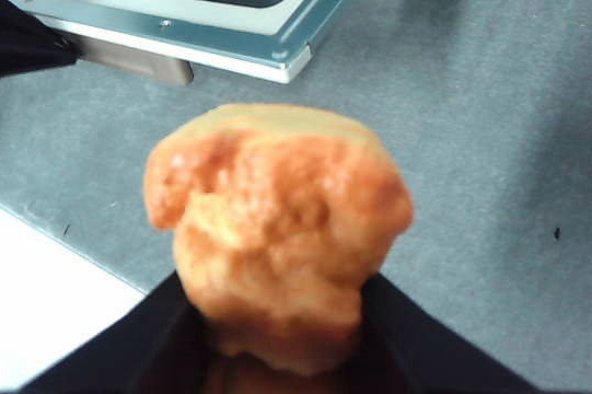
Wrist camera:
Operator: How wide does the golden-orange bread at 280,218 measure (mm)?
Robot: 42 millimeters
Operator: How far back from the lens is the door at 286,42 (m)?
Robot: 0.213 meters
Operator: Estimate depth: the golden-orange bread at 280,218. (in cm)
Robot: 8.0 centimeters
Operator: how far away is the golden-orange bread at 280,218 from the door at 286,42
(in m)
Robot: 0.144 meters
